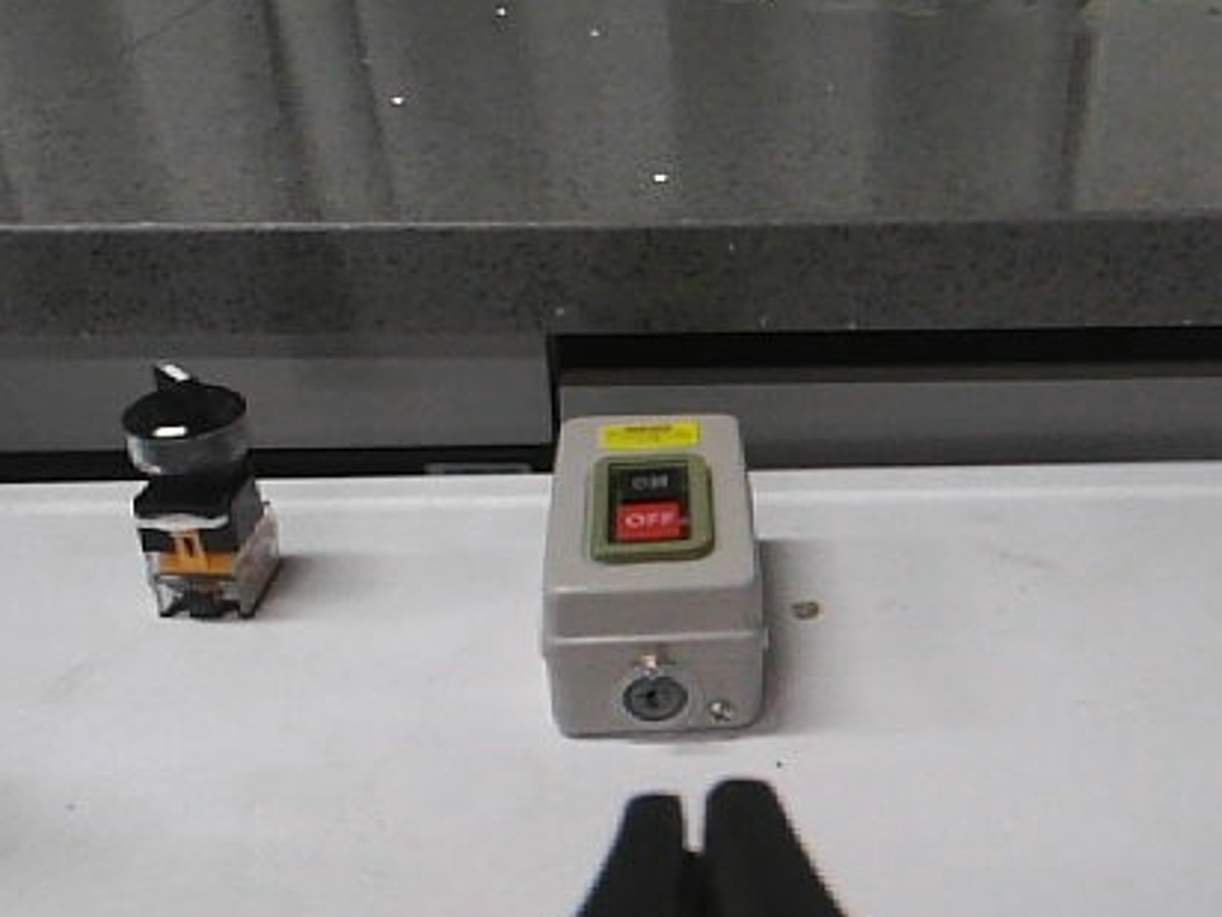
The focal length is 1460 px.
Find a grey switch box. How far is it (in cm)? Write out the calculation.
Location: (651, 577)
Edge pixels: (544, 575), (760, 575)
Apparent span = 760 - 544 = 216 px
True span ~ 5.6 cm
Distance from the camera = focal length * true span / apparent span = 1460 * 5.6 / 216 = 37.9 cm
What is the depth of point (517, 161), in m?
0.534
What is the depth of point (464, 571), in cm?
46.9
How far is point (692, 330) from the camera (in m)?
0.493
